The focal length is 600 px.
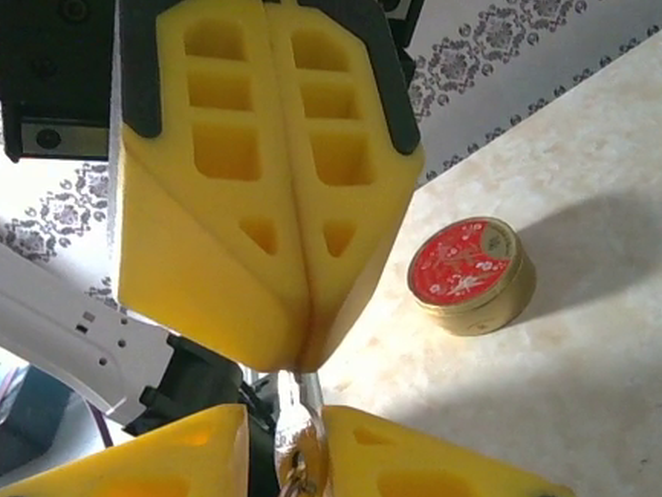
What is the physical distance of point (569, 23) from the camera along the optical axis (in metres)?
0.686

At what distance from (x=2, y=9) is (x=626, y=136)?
1.824 ft

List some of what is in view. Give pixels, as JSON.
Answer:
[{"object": "key", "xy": [300, 428]}]

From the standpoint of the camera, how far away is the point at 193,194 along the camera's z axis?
84 millimetres

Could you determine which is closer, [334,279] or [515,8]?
[334,279]

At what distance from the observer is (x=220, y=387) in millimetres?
450

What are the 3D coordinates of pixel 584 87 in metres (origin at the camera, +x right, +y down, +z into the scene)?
(0.265, -0.169, 0.642)

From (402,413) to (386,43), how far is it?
1.356 feet

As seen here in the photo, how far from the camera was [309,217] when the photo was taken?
8.9 centimetres

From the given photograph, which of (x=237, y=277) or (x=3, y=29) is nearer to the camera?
(x=237, y=277)

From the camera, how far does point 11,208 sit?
694 millimetres

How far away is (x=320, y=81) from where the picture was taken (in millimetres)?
103

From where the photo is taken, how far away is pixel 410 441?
0.263ft

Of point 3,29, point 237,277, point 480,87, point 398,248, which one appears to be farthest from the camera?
point 480,87

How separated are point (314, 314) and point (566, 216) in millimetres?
496

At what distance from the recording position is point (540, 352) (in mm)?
456

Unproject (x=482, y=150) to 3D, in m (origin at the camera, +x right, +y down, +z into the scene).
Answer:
(0.165, -0.108, 0.670)
